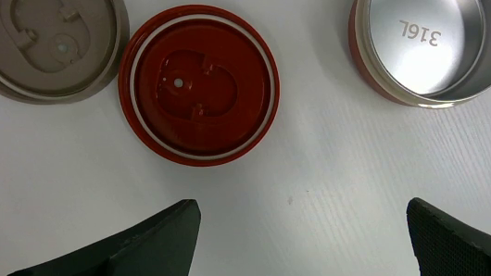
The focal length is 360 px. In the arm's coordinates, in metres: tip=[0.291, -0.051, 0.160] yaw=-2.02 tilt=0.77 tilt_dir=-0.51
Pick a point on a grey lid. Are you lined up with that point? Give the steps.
Grey lid: pixel (52, 22)
Going straight down, the gripper lands at: (291, 167)
Error right in the picture ≈ -0.176 m
Error up in the picture ≈ 0.110 m
Picture right, in the arm's axes = (cos(yaw), sin(yaw)) = (cos(-2.02), sin(-2.02)) = (-0.434, -0.901)
Picture up, in the arm's axes = (-sin(yaw), cos(yaw)) = (0.901, -0.434)
Move = error right × picture right + error up × picture up = -0.176 × (-0.434, -0.901) + 0.110 × (0.901, -0.434) = (0.175, 0.111) m
New position = tip + move = (0.291, -0.051) + (0.175, 0.111) = (0.466, 0.060) m
Length of the move = √(0.175² + 0.111²) = 0.207 m
Lined up (within 0.02 m)? 0.207 ≥ 0.02, so no
